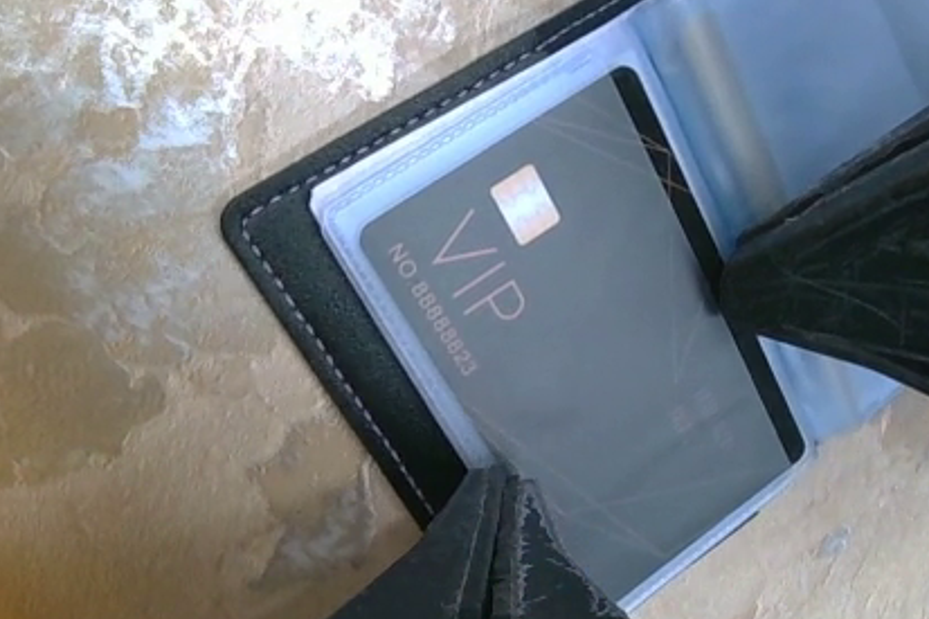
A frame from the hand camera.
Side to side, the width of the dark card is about 54 mm.
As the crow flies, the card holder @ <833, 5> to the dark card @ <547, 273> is 78 mm.
